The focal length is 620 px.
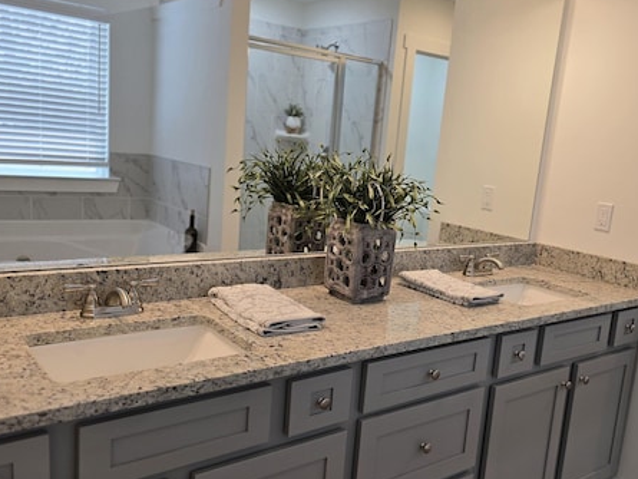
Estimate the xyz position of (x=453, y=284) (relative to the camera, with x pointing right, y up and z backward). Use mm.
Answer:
(460, -154, -2083)

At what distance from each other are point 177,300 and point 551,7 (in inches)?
76.4

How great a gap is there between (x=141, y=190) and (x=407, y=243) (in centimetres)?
105

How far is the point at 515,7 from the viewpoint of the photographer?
99.8 inches

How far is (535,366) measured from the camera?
6.53 feet

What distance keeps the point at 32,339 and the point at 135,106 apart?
2.16 feet

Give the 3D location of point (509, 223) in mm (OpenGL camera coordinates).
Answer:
(848, 73, -2707)

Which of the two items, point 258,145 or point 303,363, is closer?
point 303,363

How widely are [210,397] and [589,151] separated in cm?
195

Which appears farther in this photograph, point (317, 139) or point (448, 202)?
point (448, 202)

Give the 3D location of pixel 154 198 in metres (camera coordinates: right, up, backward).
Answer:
(-0.46, 0.11, -1.75)

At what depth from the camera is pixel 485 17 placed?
8.19 ft

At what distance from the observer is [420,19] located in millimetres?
2281

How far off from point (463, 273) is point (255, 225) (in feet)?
3.02

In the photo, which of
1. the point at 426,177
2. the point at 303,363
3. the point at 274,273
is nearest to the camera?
the point at 303,363

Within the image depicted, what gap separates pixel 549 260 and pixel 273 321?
162 cm

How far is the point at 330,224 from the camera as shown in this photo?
198cm

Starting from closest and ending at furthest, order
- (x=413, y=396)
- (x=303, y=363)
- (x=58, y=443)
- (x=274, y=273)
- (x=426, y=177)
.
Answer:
(x=58, y=443), (x=303, y=363), (x=413, y=396), (x=274, y=273), (x=426, y=177)

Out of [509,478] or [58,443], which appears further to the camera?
[509,478]

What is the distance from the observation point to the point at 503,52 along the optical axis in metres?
2.60

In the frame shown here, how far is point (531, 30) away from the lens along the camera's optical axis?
2.58 meters

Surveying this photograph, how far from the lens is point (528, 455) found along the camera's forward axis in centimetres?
205

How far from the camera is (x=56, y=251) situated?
5.37 ft
